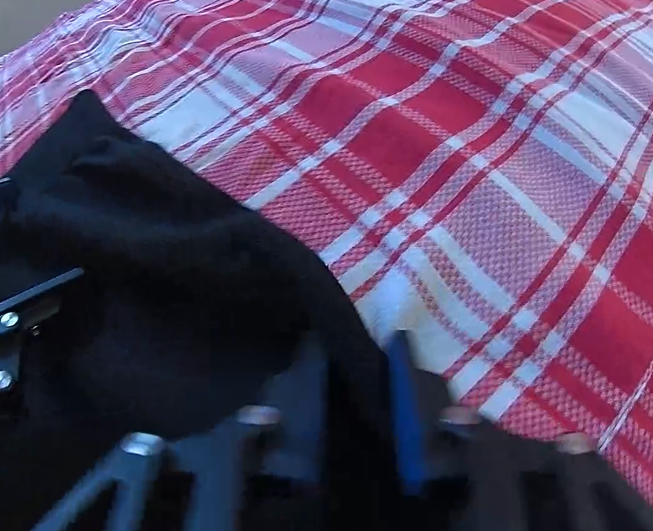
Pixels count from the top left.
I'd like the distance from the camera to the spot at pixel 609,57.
17.2 centimetres
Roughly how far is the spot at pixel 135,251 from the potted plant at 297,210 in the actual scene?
This image doesn't seem to have a potted plant in it.
